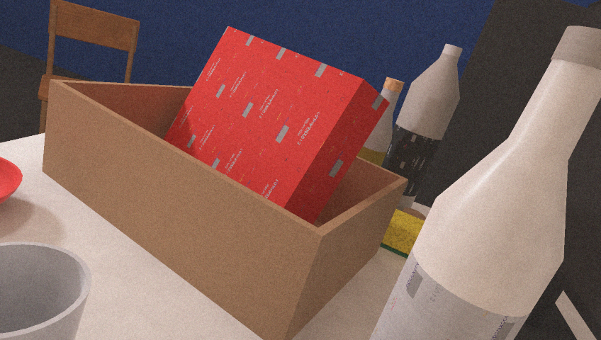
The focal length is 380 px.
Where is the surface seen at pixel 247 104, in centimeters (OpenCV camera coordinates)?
(-6.5, -8.1, 47.6)

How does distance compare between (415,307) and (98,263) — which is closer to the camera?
(415,307)

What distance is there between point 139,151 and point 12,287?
0.185 meters

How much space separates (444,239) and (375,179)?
31.3cm

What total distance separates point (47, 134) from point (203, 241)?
26.8cm

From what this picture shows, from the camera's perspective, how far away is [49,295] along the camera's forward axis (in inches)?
9.20

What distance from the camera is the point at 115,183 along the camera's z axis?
41.6 cm

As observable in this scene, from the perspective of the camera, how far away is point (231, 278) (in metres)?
0.352

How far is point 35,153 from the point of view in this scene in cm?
52.5

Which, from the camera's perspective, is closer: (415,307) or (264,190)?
(415,307)

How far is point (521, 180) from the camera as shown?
0.204 meters

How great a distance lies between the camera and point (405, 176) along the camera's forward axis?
0.697m

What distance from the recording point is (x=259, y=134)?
0.442 metres

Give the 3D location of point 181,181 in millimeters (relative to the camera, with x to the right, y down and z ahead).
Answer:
(-114, 11, 365)

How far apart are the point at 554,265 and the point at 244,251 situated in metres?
0.229

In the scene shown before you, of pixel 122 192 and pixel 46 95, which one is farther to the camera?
pixel 46 95

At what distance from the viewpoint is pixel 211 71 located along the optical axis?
0.564 meters
